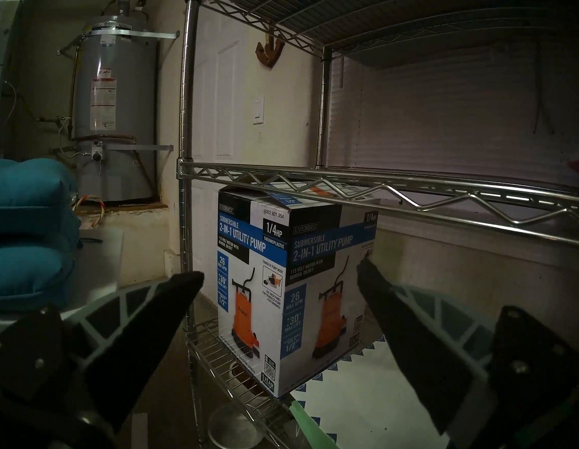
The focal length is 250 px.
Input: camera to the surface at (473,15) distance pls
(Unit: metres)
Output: 0.394 metres
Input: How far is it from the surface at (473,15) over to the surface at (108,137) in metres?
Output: 2.050 metres
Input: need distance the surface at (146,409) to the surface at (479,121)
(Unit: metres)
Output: 1.475 metres
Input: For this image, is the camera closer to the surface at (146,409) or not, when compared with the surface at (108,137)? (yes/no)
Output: yes
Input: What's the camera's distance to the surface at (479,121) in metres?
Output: 0.571 metres
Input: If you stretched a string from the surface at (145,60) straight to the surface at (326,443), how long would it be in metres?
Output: 2.382 metres
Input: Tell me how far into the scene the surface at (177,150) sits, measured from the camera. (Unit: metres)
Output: 1.696 metres
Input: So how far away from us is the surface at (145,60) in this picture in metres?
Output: 1.667 metres
